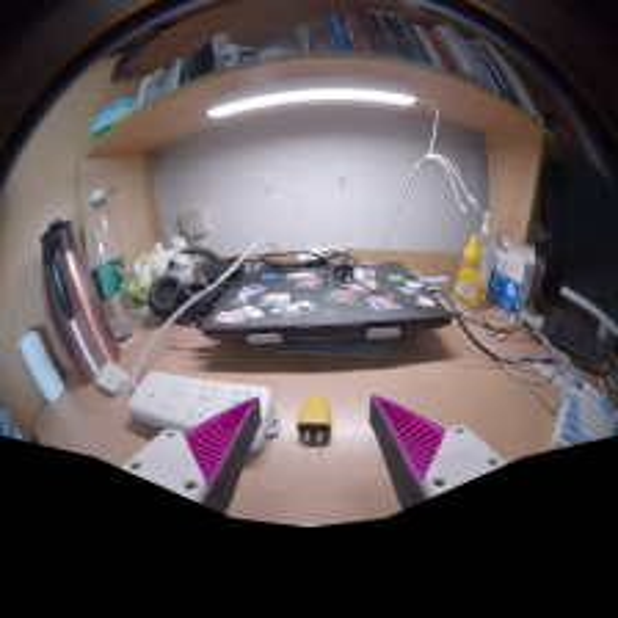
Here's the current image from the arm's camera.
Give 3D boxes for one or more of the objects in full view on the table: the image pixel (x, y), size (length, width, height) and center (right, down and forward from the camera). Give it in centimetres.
- yellow plug adapter: [315, 415], [4.3, 3.1, 2.8], [0.6, 11.1, 22.7] cm

